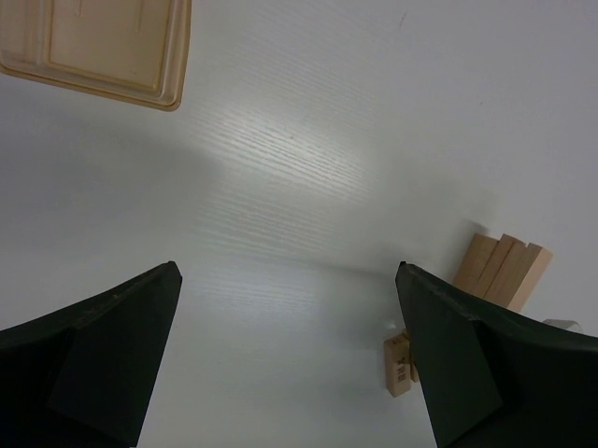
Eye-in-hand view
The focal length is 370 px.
the shallow tan tray seen at <94, 42> depth value ... 0.220 m
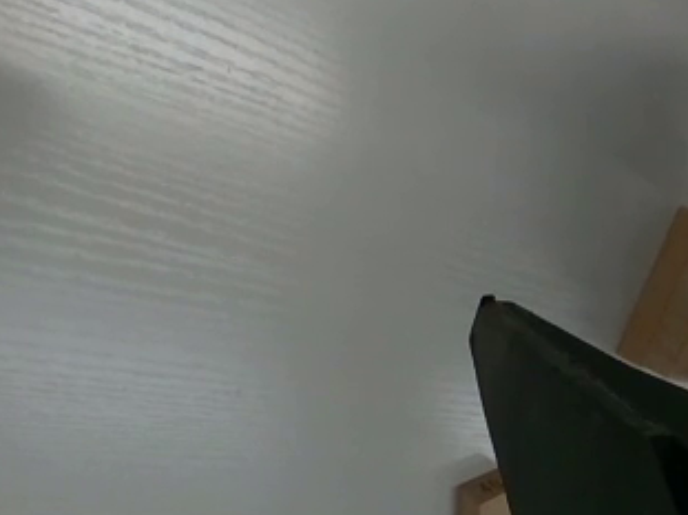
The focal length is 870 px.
pixel <536, 131> depth value ... 0.341 m
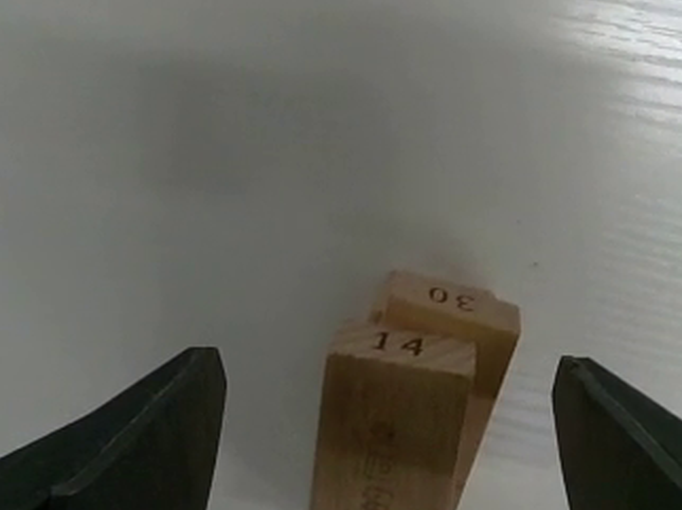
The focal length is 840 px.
pixel <39, 189> depth value ... 0.202 m
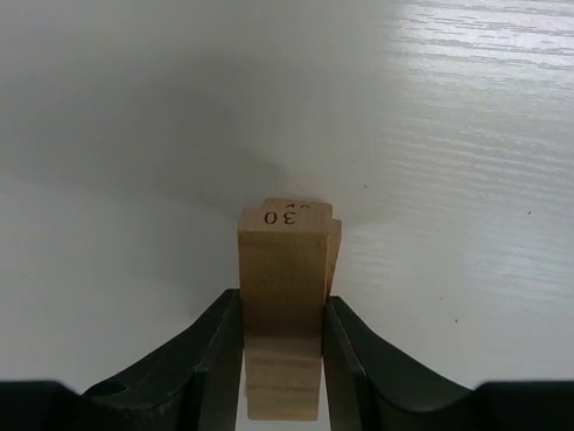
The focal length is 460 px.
pixel <35, 327> depth value ... 0.209 m
